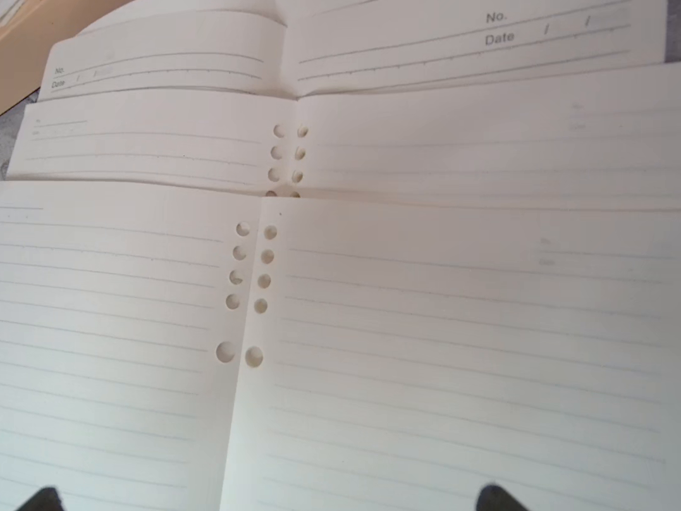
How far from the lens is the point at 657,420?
0.157 metres

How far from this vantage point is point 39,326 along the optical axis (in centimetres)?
19.5

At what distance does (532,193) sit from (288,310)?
0.106 metres

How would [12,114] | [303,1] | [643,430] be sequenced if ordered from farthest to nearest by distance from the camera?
[12,114] → [303,1] → [643,430]

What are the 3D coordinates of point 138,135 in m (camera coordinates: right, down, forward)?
(-0.111, -0.061, 0.219)

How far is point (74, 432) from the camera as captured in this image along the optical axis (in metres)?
0.180

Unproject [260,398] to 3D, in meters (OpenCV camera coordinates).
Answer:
(-0.037, 0.061, 0.187)

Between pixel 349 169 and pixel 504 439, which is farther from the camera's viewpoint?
pixel 349 169

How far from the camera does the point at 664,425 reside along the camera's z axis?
156 millimetres

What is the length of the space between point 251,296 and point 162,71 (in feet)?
0.417

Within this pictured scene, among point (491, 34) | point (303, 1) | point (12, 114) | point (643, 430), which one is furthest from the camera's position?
point (12, 114)

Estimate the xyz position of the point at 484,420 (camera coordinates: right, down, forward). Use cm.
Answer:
(5.3, 5.9, 17.1)

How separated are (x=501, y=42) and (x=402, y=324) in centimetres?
11.1

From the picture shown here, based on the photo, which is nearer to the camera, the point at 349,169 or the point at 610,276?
the point at 610,276

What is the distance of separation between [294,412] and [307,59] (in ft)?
0.510

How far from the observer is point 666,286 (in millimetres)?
159

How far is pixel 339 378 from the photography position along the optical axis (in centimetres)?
18.4

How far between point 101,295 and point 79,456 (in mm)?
71

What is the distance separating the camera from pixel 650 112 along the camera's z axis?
0.164 meters

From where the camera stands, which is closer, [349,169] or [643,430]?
[643,430]

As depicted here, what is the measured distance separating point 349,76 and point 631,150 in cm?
11.1

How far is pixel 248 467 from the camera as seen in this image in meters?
0.182

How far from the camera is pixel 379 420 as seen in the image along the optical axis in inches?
7.04
